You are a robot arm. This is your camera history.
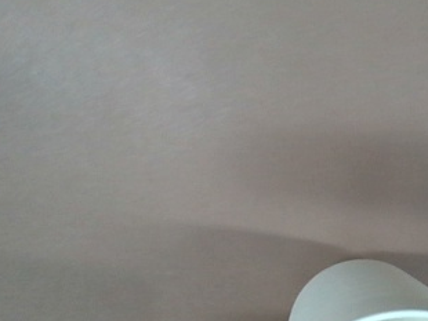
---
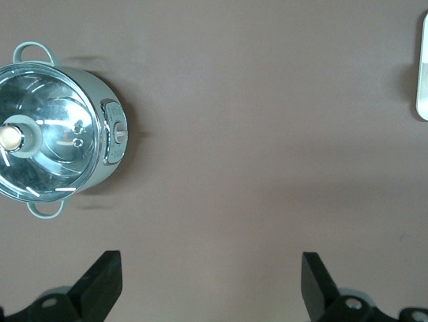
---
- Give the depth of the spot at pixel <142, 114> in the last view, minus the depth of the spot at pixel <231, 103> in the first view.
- 41.9 cm
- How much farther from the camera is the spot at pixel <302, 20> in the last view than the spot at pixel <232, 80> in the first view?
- 35.5 cm
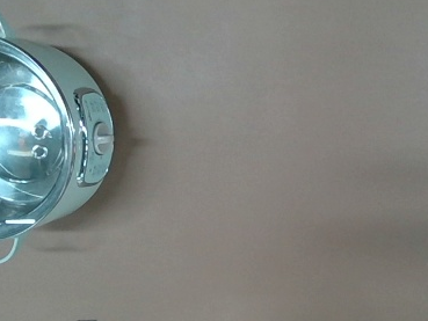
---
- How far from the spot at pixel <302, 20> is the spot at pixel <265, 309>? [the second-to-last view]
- 62.9 cm
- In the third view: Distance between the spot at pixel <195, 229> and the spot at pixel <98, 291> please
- 18.2 cm
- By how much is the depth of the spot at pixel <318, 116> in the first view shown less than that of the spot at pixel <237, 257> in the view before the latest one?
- 45.8 cm
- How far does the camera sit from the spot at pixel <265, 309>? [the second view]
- 70.0 cm
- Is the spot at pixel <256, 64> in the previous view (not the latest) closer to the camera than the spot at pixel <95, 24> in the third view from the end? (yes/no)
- no
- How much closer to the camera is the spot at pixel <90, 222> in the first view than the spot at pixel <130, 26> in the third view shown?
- 39.5 cm
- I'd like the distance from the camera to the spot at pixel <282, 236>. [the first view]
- 23.3 cm
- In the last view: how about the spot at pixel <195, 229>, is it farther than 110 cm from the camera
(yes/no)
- no
